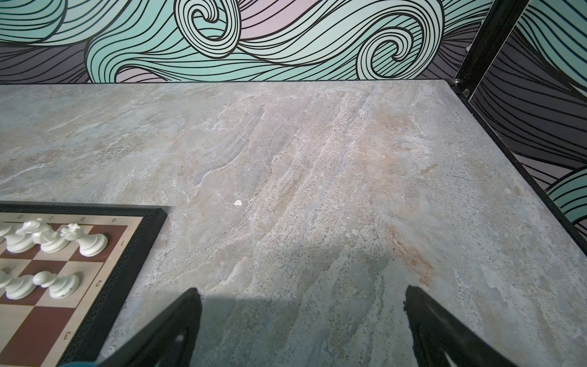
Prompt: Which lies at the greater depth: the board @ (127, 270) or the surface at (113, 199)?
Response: the surface at (113, 199)

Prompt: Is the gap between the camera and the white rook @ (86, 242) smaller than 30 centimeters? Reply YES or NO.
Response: YES

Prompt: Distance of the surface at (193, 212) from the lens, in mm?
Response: 213 millimeters

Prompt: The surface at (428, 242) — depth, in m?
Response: 0.189 meters

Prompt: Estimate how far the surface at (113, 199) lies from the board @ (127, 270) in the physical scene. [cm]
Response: 10.0 centimeters

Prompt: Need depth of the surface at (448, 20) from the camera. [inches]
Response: 13.8 inches

